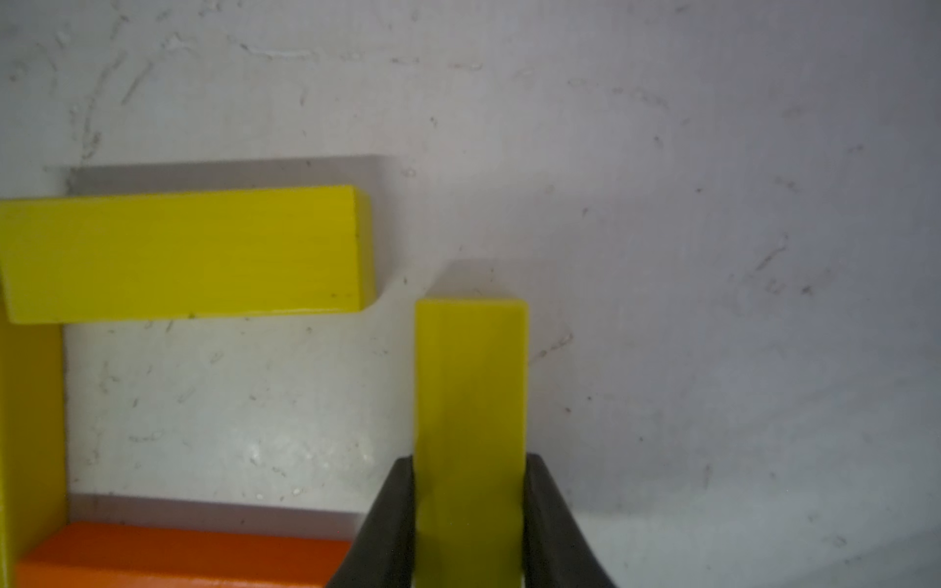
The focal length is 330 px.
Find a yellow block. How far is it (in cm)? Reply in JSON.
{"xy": [458, 540], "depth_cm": 8.2}
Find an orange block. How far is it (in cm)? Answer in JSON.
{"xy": [103, 556], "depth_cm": 9.2}
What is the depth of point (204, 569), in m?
0.091
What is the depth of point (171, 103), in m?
0.090
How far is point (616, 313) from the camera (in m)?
0.097
